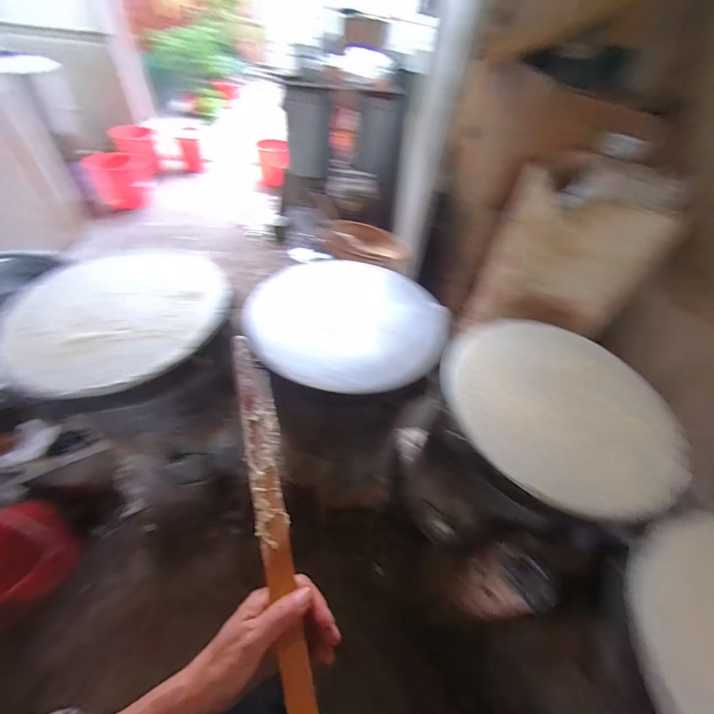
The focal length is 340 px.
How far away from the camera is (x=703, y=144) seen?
0.720 metres

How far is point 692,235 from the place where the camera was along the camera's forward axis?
29.08 inches

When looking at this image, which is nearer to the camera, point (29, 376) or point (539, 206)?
point (29, 376)

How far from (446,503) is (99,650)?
3.756 feet

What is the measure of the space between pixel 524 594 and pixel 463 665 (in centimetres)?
39.2

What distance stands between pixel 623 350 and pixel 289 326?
87.2 centimetres

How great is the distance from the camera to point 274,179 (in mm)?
2446

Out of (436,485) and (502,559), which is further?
(436,485)

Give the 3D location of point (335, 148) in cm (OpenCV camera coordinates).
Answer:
(-13.1, -129.7, 209.7)

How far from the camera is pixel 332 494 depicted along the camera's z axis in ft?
3.173

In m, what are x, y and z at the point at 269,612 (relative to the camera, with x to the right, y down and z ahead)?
(-0.076, 0.222, 0.292)

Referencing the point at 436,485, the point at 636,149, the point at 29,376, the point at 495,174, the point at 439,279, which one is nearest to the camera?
the point at 29,376

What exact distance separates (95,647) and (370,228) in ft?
5.739

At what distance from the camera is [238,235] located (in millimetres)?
2147

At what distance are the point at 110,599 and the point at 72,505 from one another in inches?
12.71

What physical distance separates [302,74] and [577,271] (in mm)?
1823

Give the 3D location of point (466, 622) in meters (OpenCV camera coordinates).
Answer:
(0.264, 0.640, 0.811)

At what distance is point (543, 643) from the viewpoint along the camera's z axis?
682 millimetres

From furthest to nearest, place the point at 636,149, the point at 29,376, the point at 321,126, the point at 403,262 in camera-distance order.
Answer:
the point at 321,126
the point at 403,262
the point at 636,149
the point at 29,376

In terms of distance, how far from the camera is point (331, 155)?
2125 mm

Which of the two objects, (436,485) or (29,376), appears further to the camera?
(436,485)

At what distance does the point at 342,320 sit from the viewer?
72.4cm

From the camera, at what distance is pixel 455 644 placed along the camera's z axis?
2.654 ft
